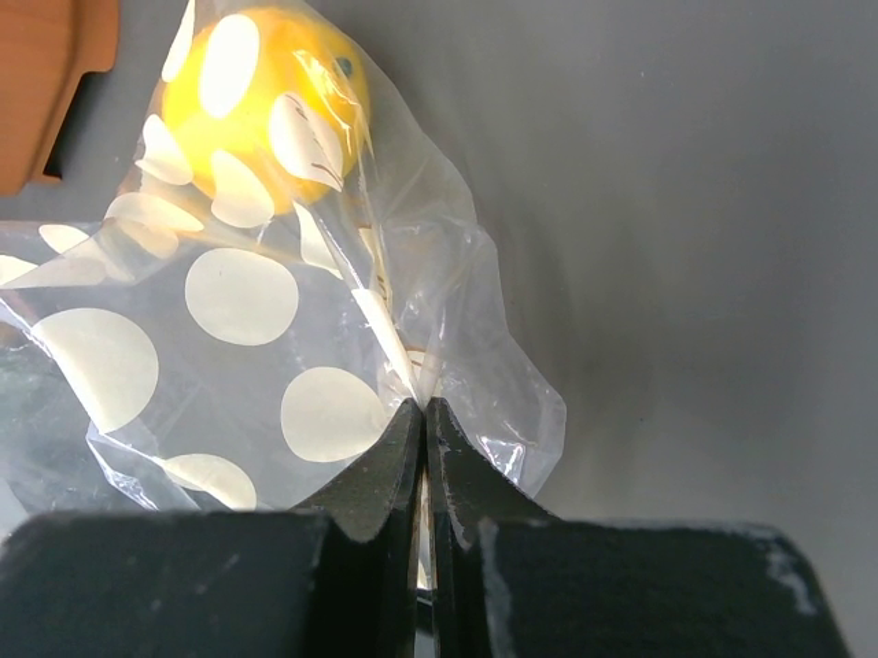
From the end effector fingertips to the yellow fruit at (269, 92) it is 4 inches.
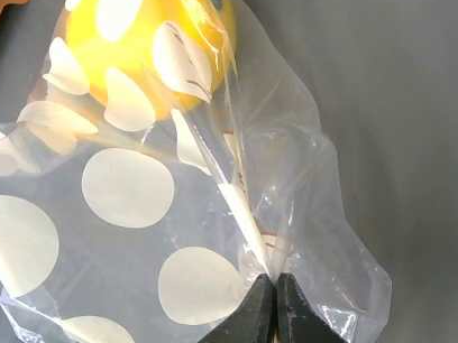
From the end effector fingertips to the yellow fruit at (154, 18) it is 4 inches.
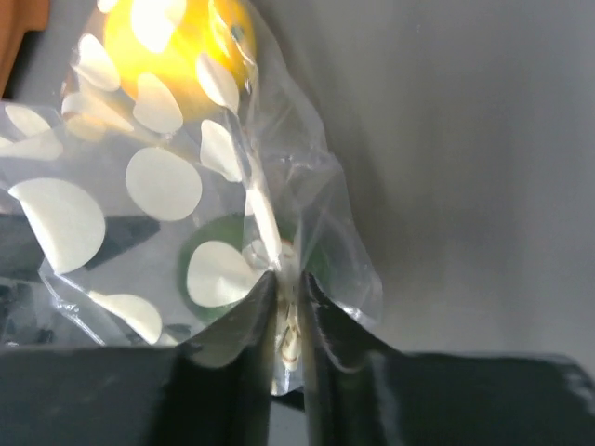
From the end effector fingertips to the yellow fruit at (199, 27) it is 5 inches.
